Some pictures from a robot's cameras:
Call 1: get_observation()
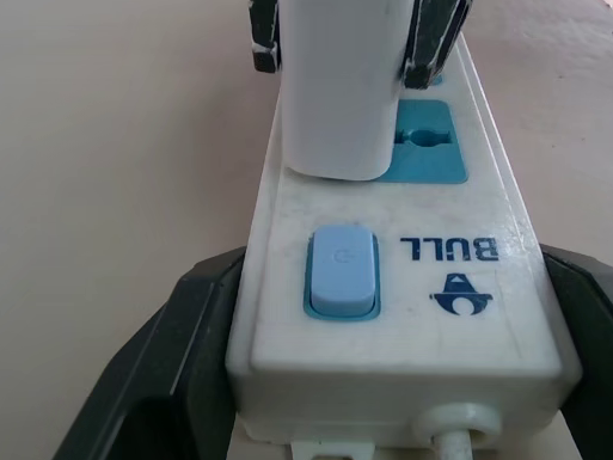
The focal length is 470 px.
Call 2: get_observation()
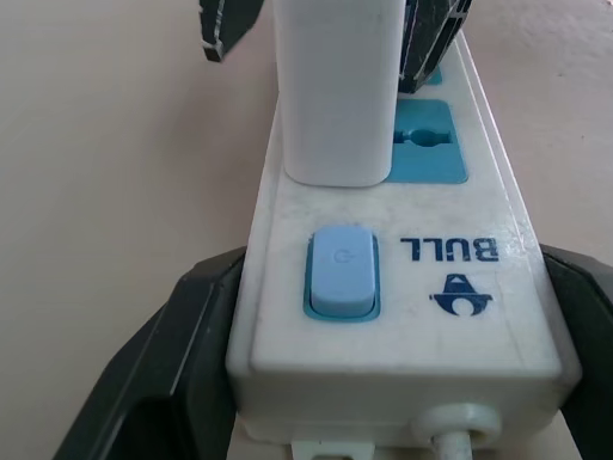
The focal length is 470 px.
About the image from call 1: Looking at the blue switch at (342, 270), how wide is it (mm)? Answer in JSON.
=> {"answer_mm": 13}
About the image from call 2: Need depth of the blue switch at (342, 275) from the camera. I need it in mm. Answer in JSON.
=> {"answer_mm": 82}
